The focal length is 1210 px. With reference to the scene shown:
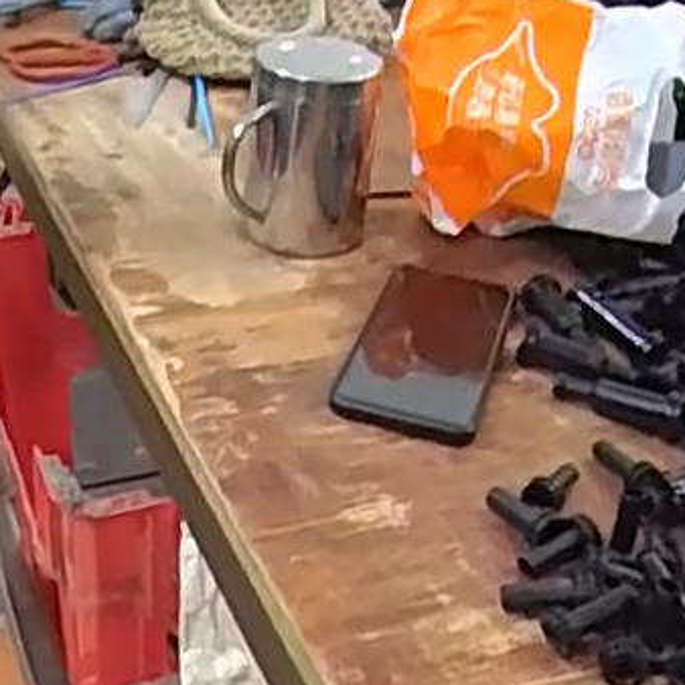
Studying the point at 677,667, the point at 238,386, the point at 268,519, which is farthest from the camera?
the point at 238,386

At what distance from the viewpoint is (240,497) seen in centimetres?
54.7

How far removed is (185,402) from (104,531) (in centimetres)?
35.3

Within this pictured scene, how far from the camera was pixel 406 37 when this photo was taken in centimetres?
72.5

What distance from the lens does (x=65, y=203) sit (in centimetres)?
77.7

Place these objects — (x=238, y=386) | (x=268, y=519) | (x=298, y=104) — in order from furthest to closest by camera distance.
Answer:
(x=298, y=104) > (x=238, y=386) > (x=268, y=519)

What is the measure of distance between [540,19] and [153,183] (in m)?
0.278

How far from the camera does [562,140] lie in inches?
27.45

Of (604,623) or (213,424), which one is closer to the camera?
(604,623)

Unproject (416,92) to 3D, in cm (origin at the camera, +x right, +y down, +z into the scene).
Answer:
(4.5, -15.1, 72.2)

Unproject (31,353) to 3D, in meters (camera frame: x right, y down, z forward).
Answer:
(-0.316, 0.012, 1.213)

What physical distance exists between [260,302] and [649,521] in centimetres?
25.1

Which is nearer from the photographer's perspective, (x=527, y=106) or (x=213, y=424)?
(x=213, y=424)

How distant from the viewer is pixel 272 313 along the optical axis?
684mm

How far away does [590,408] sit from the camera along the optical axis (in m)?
0.635

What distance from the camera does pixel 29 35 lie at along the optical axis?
40.39 inches

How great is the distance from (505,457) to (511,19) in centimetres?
30.4

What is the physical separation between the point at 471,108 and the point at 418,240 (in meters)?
0.100

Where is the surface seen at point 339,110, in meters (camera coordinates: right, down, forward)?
(-0.002, -0.139, 0.717)

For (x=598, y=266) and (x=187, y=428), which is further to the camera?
(x=598, y=266)

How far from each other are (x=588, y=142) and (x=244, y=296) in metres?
0.219

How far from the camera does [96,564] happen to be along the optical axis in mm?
955

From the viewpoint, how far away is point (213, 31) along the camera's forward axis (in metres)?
0.979
